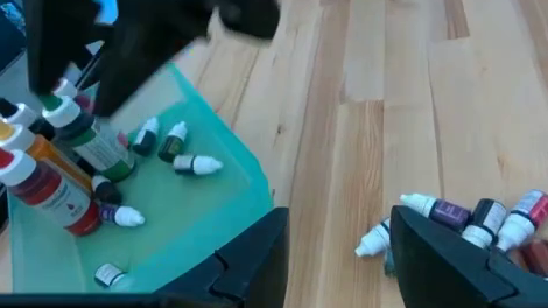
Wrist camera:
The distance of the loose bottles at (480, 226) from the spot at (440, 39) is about 23.1 cm.
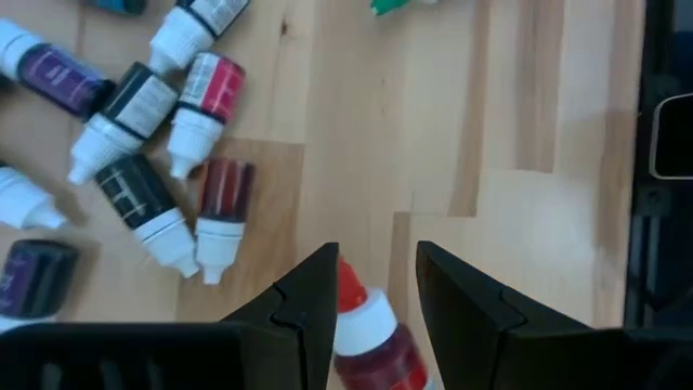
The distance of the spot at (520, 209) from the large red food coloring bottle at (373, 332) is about 10.2 cm.
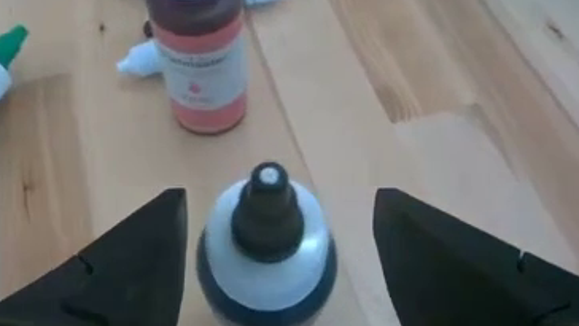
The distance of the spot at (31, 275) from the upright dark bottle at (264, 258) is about 12.6 cm.
